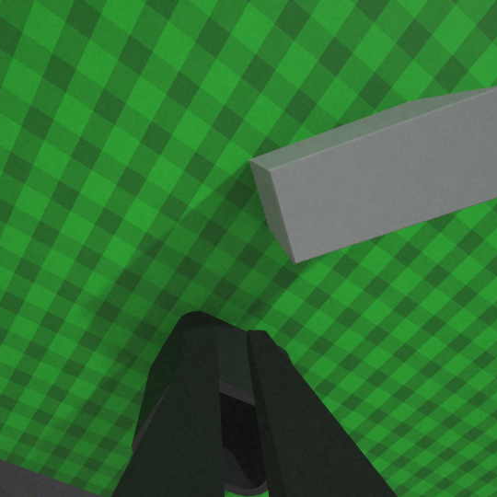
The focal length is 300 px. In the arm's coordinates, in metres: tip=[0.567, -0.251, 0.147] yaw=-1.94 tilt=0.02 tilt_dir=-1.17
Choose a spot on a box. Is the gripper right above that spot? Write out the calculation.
Box: at (384, 172)
Where the gripper would land: (220, 254)
Gap right in the image ~ 0.062 m
Gap up in the image ~ 0.058 m
Image right, in the arm's axes = (cos(yaw), sin(yaw)) = (cos(-1.94), sin(-1.94)) = (-0.361, -0.933)
Image up, in the arm's axes = (-sin(yaw), cos(yaw)) = (0.933, -0.361)
Move = gap right * image right + gap up * image up = 0.062 * (-0.361, -0.933) + 0.058 * (0.933, -0.361) = (0.032, -0.079) m
New position = tip + move = (0.567, -0.251) + (0.032, -0.079) = (0.599, -0.330) m
Distance to move = sqrt(0.032**2 + (-0.079)**2) = 0.085 m
Lined up (within 0.02 m)? 0.085 >= 0.02, so no
